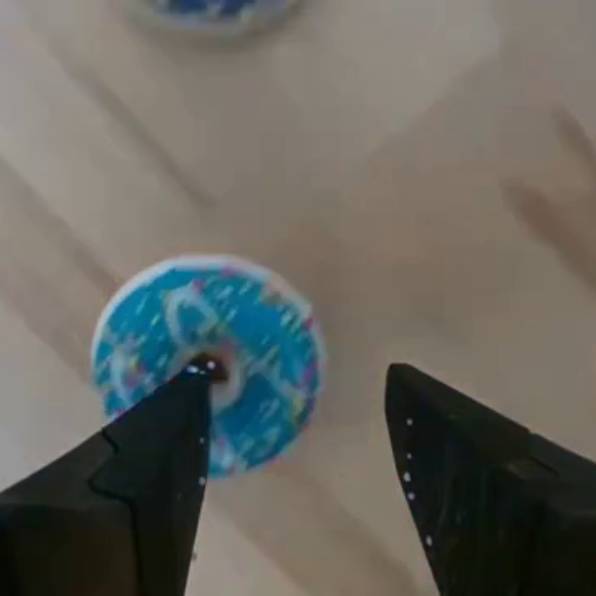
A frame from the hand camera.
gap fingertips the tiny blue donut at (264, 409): 1.0 cm
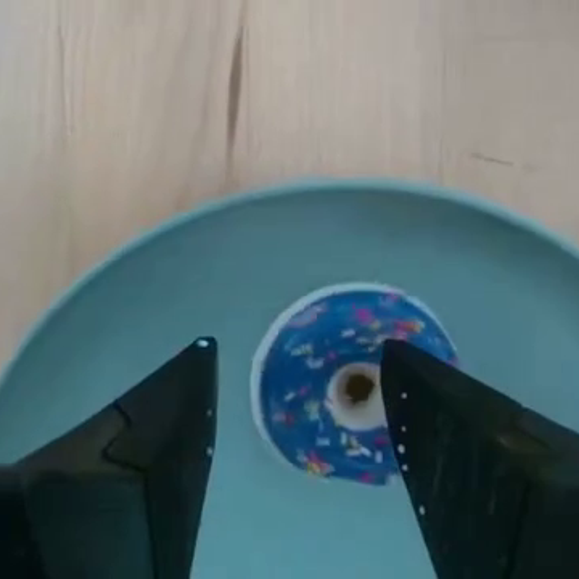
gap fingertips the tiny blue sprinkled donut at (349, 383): 1.4 cm
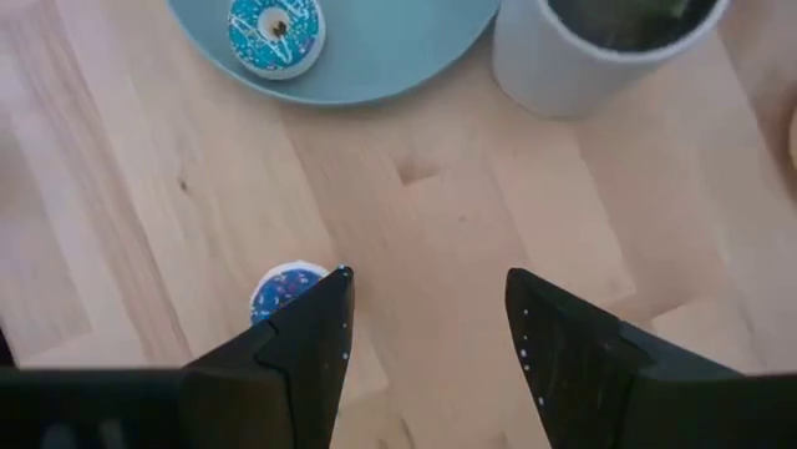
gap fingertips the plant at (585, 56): 10.7 cm
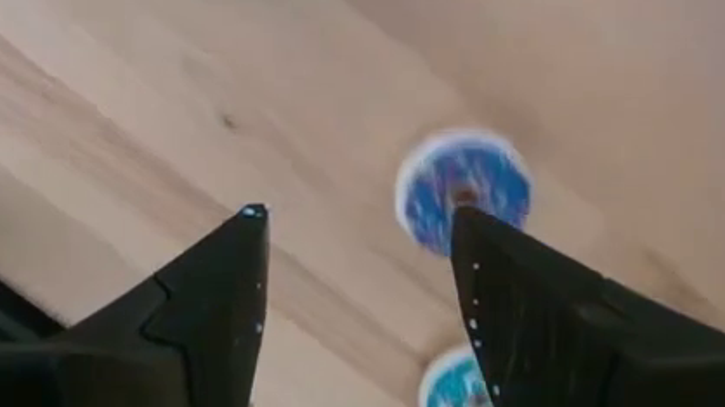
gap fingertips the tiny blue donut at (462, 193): 9.9 cm
